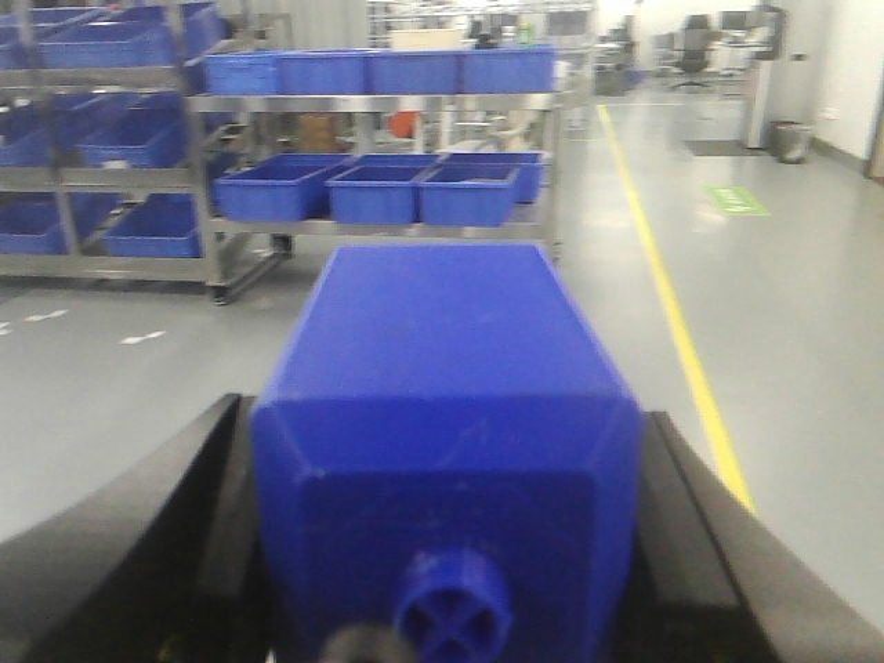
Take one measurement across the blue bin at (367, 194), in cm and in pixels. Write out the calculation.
Physical size ≈ 32.8 cm
Endpoints: (330, 193), (415, 196)
Size in the image = sqrt((415 - 330)^2 + (196 - 193)^2) = 85 px
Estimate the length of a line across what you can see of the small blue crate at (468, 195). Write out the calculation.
Physical size ≈ 34.9 cm
Endpoints: (420, 195), (514, 195)
Size in the image = 514 - 420 = 94 px
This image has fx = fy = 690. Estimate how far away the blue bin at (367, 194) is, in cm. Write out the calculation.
Distance from the camera = focal length * physical size / size in the image = 690 * 32.8 / 85 = 266.3 cm
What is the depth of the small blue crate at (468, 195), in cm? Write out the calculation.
Distance from the camera = focal length * physical size / size in the image = 690 * 34.9 / 94 = 256.2 cm
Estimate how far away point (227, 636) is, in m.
0.079
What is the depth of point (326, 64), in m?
2.559
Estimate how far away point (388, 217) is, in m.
2.612
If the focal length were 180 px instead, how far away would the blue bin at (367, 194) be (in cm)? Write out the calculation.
Distance from the camera = focal length * physical size / size in the image = 180 * 32.8 / 85 = 69.5 cm
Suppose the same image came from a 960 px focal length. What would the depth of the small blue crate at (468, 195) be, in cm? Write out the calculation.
Distance from the camera = focal length * physical size / size in the image = 960 * 34.9 / 94 = 356.4 cm
